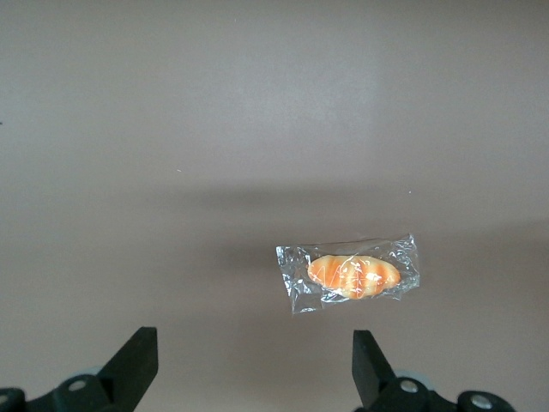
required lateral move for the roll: Right
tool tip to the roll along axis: 0.30 m
